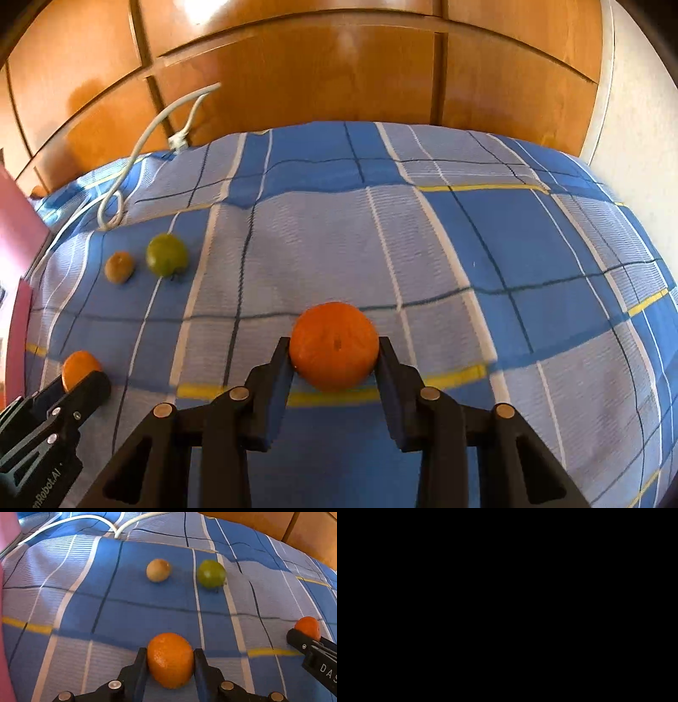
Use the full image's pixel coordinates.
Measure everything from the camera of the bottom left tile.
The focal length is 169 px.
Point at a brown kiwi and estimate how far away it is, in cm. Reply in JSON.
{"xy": [158, 570], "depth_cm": 17.6}
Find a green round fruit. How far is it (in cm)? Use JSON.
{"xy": [211, 574], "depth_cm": 17.6}
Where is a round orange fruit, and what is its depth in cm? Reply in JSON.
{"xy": [170, 660], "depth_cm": 9.8}
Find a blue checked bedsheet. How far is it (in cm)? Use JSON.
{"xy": [89, 587], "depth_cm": 16.3}
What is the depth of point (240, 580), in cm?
21.0
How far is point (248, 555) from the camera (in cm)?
25.6
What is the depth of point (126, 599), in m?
0.16
